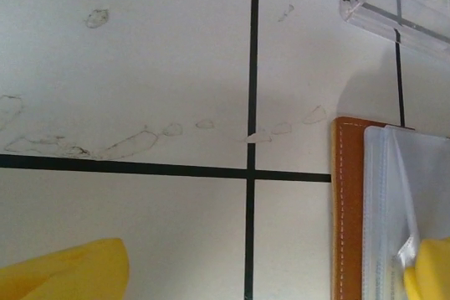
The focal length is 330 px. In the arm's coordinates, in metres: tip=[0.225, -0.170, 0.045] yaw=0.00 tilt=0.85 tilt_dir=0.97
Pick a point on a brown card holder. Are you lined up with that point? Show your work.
Brown card holder: pixel (346, 129)
Spot straight below the gripper: (216, 242)
Offset right in the picture ≈ 0.064 m
Offset up in the picture ≈ 0.051 m
Picture right, in the arm's axes = (cos(yaw), sin(yaw)) = (cos(0.00), sin(0.00)) = (1.000, 0.000)
Picture up, in the arm's axes = (-sin(yaw), cos(yaw)) = (0.000, 1.000)
Move = offset right × picture right + offset up × picture up = 0.064 × (1.000, 0.000) + 0.051 × (0.000, 1.000) = (0.064, 0.051) m
Goal = tip + move = (0.225, -0.170) + (0.064, 0.051) = (0.289, -0.119) m
Length of the move = √(0.064² + 0.051²) = 0.082 m
Lined up (within 0.02 m)? 0.082 ≥ 0.02, so no
